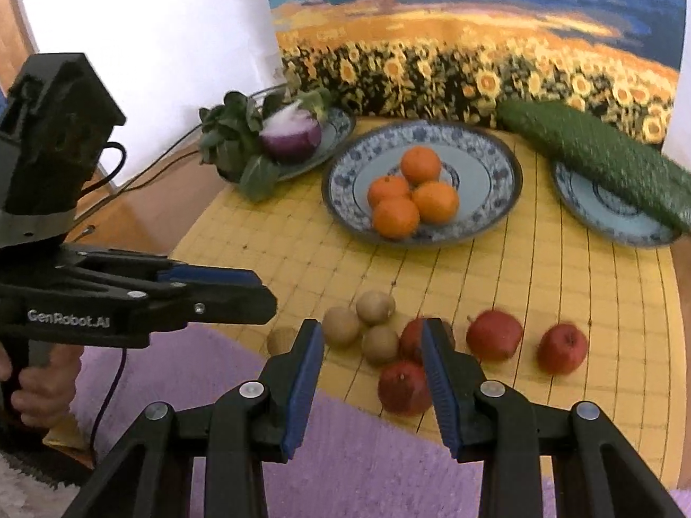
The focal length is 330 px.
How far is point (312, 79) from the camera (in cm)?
39.4
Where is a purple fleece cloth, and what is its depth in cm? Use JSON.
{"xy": [368, 499], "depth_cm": 13.2}
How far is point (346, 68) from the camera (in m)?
0.365
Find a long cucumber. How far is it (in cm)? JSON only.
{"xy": [636, 173], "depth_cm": 19.5}
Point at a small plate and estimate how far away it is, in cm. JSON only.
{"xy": [480, 166], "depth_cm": 28.7}
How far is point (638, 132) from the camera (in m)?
0.254
